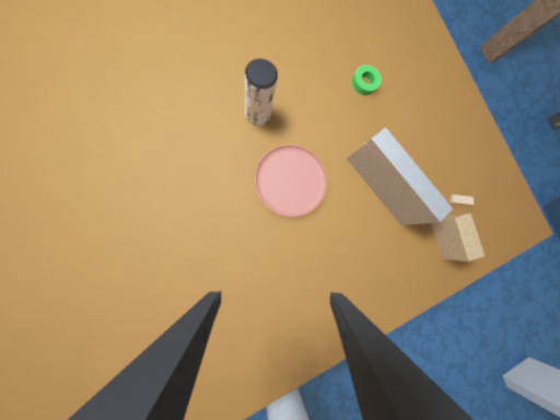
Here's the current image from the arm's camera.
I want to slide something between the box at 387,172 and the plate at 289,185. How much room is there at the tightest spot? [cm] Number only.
6.1
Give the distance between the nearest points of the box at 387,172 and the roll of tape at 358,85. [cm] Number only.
13.3
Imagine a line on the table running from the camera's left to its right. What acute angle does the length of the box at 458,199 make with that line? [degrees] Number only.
5
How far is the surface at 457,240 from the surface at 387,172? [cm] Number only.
20.7
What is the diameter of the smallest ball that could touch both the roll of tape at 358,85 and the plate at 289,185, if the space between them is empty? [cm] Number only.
19.1
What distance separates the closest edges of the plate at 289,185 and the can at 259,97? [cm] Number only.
5.8
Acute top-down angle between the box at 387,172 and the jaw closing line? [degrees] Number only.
49
